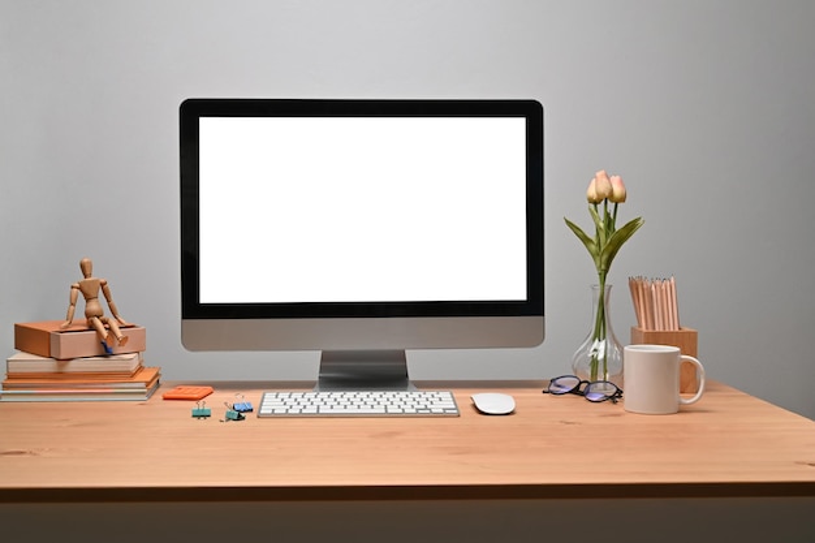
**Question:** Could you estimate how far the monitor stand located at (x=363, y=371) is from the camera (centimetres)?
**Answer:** about 189.1 cm

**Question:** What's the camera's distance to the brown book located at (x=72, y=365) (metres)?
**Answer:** about 1.798 m

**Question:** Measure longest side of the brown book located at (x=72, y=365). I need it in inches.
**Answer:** about 7.7 in

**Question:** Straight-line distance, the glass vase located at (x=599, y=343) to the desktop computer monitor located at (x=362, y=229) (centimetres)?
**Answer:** about 39.1 cm

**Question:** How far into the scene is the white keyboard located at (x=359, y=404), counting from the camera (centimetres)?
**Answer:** about 171.9 cm

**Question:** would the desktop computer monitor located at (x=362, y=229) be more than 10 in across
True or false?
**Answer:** true

